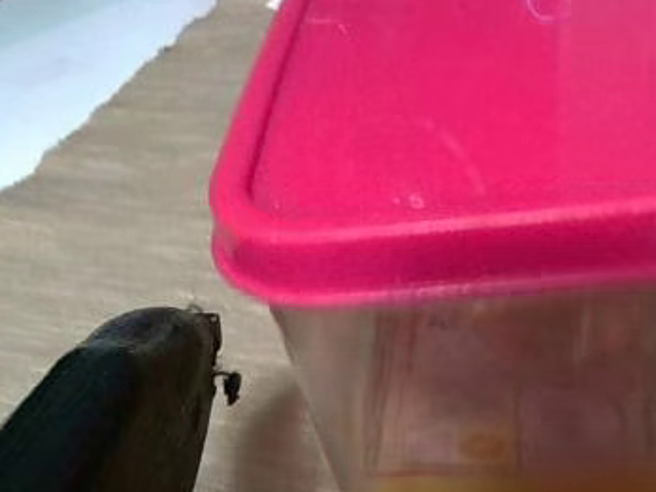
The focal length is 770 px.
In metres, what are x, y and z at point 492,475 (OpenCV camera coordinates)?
(0.021, 0.029, 0.095)

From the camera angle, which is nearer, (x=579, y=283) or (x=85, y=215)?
(x=579, y=283)

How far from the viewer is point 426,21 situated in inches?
4.02

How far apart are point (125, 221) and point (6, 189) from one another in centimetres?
4.9

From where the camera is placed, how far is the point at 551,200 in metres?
0.063

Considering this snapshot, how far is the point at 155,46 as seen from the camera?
30.1cm

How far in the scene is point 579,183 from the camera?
64 mm

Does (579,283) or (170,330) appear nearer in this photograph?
(579,283)

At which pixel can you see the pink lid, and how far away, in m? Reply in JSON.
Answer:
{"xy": [524, 97], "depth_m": 0.081}

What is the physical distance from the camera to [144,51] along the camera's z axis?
30.0 centimetres

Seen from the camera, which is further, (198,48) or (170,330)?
(198,48)

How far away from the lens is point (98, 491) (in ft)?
0.214

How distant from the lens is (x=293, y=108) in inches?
3.54

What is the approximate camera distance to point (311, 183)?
75 mm

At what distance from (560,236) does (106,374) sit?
4.5cm

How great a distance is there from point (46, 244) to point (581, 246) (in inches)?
6.60

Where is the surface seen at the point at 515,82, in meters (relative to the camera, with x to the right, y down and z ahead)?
(0.021, -0.018, 0.084)

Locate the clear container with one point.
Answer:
(543,417)

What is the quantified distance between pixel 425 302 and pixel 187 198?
141mm
